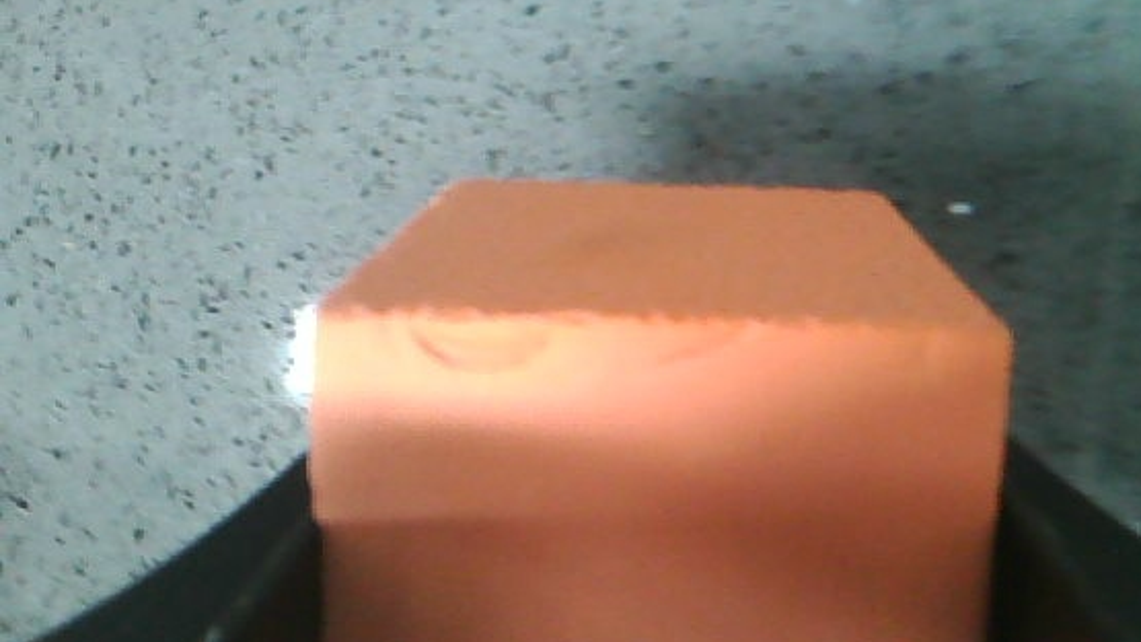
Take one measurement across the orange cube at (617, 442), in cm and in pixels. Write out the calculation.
Actual span ~ 6.0 cm
Edge pixels: (313, 442), (1004, 442)
Span in pixels = 1004 - 313 = 691 px
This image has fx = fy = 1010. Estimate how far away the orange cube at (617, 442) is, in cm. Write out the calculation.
Depth = focal length * actual span / span in pixels = 1010 * 6.0 / 691 = 8.8 cm
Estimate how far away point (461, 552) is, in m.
0.091
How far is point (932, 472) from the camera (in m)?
0.089
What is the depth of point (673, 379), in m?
0.089
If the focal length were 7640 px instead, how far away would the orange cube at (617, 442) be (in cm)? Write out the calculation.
Depth = focal length * actual span / span in pixels = 7640 * 6.0 / 691 = 66.3 cm
